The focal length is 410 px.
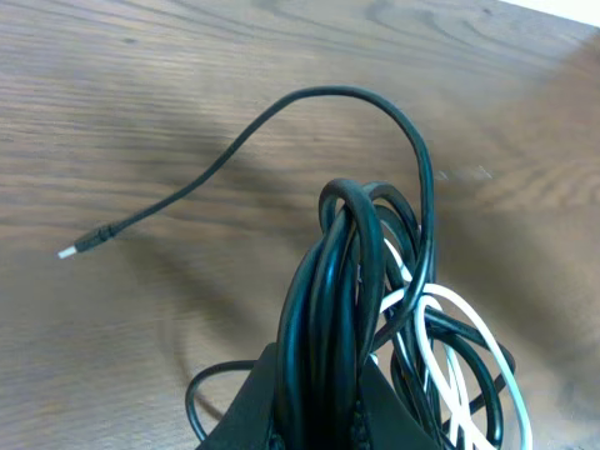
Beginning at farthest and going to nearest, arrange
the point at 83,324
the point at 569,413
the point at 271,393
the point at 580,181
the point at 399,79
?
the point at 580,181 → the point at 399,79 → the point at 569,413 → the point at 83,324 → the point at 271,393

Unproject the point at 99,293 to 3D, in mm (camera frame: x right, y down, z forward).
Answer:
(-127, 43, 261)

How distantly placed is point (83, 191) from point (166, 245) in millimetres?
66

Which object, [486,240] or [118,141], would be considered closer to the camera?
[118,141]

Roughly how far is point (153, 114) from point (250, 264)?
0.14 metres

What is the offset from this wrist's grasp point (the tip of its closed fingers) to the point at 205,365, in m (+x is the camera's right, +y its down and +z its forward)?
(-0.065, 0.058, 0.173)

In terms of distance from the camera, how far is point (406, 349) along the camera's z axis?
13.6cm

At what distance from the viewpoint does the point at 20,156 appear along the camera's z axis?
0.895ft

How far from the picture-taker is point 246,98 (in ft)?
1.19

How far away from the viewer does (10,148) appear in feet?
0.89

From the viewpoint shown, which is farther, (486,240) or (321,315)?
(486,240)

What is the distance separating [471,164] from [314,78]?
0.20m

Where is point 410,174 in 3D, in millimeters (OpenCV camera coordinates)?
(112, -51, 406)

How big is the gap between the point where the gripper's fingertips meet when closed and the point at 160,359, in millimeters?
195

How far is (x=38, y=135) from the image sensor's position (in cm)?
28.2

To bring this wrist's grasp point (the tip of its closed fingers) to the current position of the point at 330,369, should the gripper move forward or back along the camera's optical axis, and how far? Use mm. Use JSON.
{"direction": "back", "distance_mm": 28}

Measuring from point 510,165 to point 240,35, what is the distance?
341 mm

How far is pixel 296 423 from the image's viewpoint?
0.203 feet

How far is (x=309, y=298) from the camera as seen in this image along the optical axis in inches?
2.90

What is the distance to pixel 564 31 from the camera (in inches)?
26.91

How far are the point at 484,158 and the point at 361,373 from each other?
45.4 cm

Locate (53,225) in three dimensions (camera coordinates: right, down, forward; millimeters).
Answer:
(-158, 0, 265)

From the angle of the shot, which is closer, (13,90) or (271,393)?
(271,393)

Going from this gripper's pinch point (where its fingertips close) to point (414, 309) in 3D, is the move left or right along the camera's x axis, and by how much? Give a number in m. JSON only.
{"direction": "right", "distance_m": 0.033}

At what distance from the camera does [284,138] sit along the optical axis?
361 mm

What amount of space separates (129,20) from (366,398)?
37.7cm

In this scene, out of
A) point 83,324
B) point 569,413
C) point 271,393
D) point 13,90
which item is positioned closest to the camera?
point 271,393
